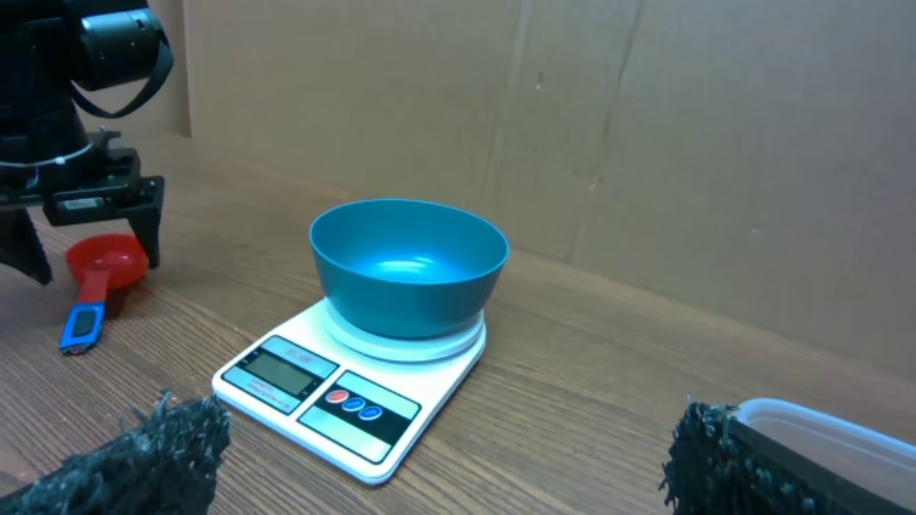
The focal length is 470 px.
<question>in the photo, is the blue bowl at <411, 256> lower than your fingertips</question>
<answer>Nope.</answer>
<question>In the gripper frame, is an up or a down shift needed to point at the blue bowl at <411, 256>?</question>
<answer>Down.</answer>
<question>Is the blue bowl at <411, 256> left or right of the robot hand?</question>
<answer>Left.</answer>
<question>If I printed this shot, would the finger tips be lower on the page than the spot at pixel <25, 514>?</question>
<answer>Nope.</answer>
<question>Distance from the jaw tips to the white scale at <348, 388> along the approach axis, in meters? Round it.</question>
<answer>Around 0.19 m.</answer>
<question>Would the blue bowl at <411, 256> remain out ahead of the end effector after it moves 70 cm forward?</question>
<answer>Nope.</answer>
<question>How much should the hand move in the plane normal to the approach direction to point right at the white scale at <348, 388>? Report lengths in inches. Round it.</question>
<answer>Left: 3 in; down: 6 in.</answer>
